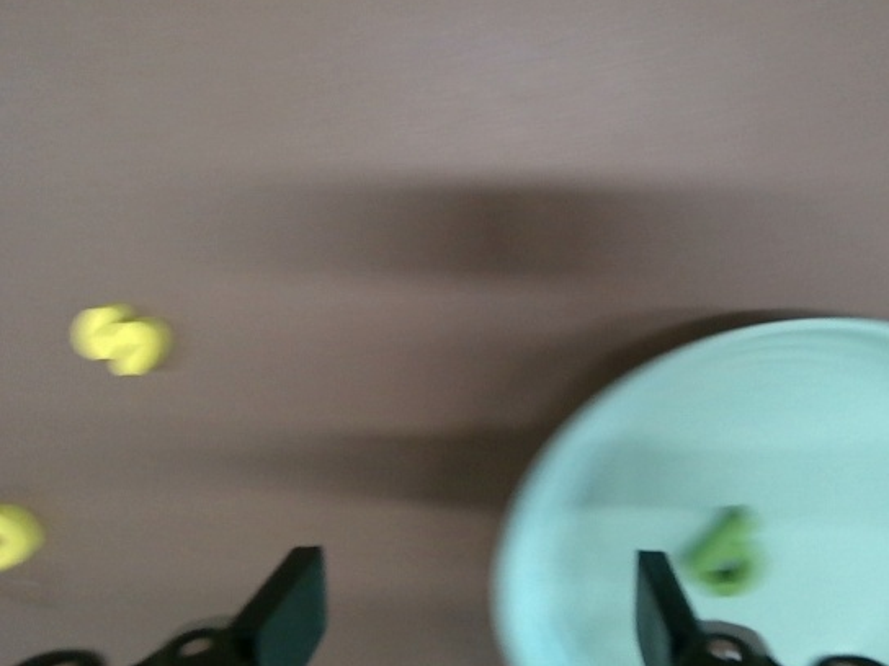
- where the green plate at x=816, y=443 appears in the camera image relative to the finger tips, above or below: above
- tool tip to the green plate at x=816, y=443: 12.9 centimeters
